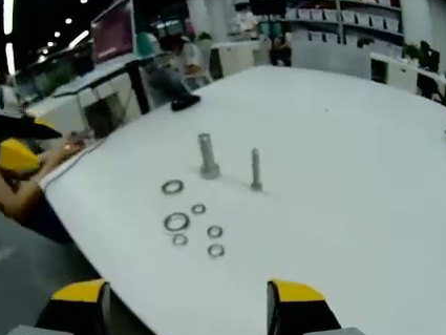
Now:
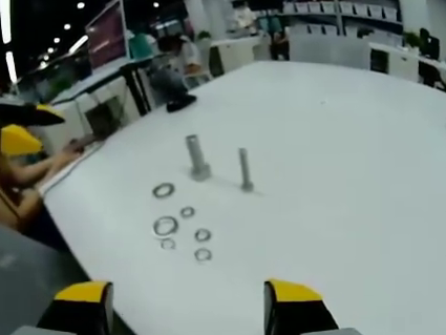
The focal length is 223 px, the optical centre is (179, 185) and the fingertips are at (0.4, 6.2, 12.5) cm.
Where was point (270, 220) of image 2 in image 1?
[279, 218]
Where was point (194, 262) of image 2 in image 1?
[207, 258]
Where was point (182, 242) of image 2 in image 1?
[193, 238]
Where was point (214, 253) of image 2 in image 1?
[226, 250]
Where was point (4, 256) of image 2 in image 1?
[3, 248]
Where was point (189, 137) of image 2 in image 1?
[201, 135]
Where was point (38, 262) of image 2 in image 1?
[40, 255]
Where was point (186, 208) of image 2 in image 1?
[197, 205]
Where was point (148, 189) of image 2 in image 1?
[157, 185]
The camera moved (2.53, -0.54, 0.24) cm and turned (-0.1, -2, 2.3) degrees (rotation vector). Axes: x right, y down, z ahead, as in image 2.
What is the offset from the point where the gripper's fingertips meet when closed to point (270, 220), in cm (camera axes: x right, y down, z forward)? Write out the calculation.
Match in image 1: (279, 218)
Lens distortion: too large to triangulate
Depth by eye: about 24.1 cm
Right of the camera: about 10.5 cm
Down from the camera: about 4.0 cm
Offset = (right, down, depth) - fingertips = (10.5, 4.0, 24.1) - (0.4, 6.2, 12.5) = (10.1, -2.2, 11.6) cm
Between the fingers? no
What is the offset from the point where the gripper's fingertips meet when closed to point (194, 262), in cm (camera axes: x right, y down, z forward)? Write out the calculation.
Match in image 1: (207, 258)
Lens distortion: small
Without the rotation = (207, 258) rotated by (0.1, 2, -2.3) degrees = (218, 257)
Shift in x = 218 - 194 = 24 px
Pixels from centre = 218 - 179 = 39 px
Depth = (focal length * move right - pixels from centre * move ahead) / shift = (223 * 2.53 - 39 * 0.24) / 24 = (564.19 - 9.36) / 24 = 554.83 / 24 = 23.1 cm
Right of the camera: about 1.6 cm
Down from the camera: about 8.4 cm
Offset = (right, down, depth) - fingertips = (1.6, 8.4, 23.1) - (0.4, 6.2, 12.5) = (1.2, 2.2, 10.6) cm
Between the fingers? no
